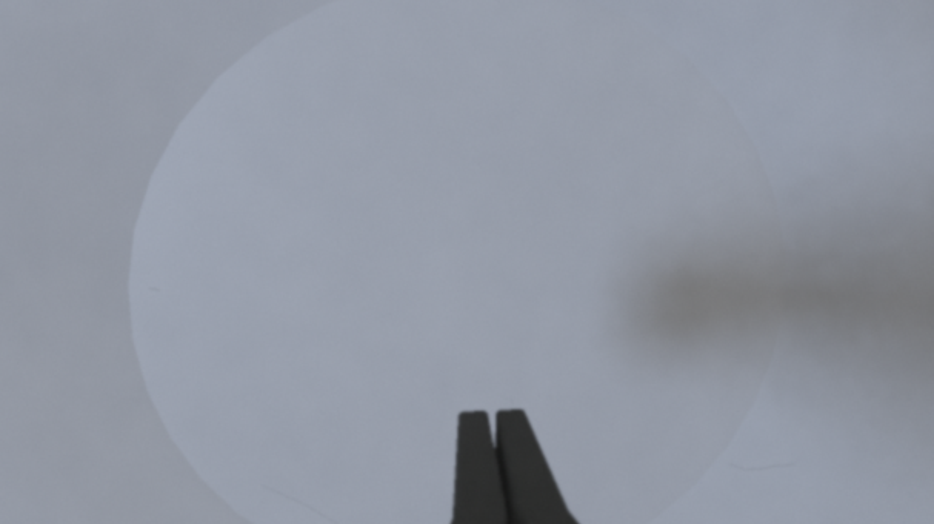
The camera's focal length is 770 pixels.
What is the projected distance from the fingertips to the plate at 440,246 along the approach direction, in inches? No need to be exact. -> 2in
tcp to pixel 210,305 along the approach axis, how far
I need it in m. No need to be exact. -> 0.05m
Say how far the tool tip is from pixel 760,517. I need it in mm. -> 93mm
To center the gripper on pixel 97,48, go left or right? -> left
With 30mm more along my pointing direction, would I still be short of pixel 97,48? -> yes
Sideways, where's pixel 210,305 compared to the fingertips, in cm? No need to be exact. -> left: 5cm
